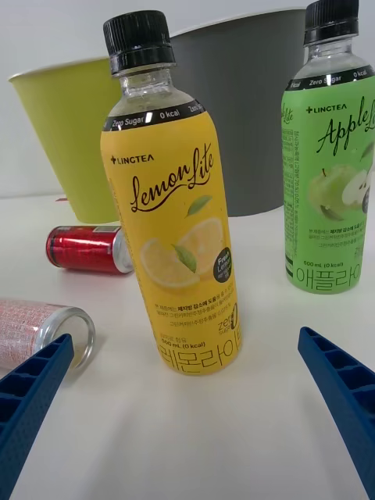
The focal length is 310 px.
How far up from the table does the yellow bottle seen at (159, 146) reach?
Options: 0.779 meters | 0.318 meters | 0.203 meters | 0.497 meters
0.203 meters
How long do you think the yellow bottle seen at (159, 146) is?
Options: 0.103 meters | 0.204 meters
0.204 meters
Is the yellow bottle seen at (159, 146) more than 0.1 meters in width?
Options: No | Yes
No
